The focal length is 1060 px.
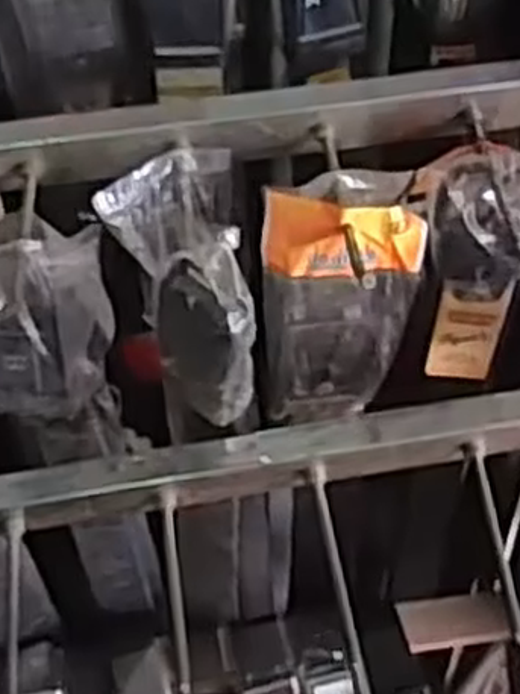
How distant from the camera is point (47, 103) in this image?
554 millimetres

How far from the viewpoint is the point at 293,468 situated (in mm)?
484

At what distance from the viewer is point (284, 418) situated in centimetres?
55.8

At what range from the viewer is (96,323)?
0.51 meters

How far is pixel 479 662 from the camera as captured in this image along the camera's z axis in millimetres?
1088

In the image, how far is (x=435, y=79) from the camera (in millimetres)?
484

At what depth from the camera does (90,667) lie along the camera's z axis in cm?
71.7

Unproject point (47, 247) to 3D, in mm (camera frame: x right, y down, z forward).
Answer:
(-89, -42, 445)

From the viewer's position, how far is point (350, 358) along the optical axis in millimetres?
525

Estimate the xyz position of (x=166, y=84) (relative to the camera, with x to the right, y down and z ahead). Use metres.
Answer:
(-0.051, -0.142, 0.555)

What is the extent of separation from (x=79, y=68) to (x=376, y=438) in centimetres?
24.8

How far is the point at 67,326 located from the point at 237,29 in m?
0.18

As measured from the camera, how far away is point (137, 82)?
0.55 m

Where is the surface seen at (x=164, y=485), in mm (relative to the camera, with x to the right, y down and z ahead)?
(-42, 58, 479)

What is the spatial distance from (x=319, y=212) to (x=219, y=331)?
75mm
